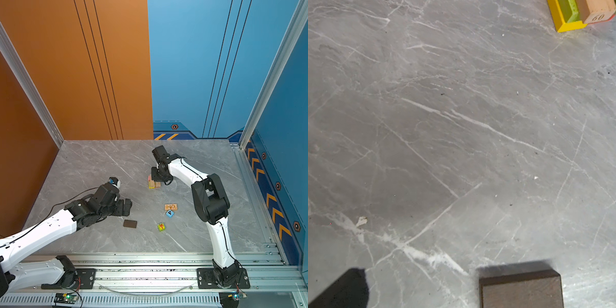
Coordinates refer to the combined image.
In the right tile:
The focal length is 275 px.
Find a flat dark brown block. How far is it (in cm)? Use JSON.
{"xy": [521, 300], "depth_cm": 19.5}
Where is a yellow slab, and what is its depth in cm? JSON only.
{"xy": [553, 11], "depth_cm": 25.8}
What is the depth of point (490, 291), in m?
0.193
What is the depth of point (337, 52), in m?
0.222
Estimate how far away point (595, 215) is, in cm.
23.2
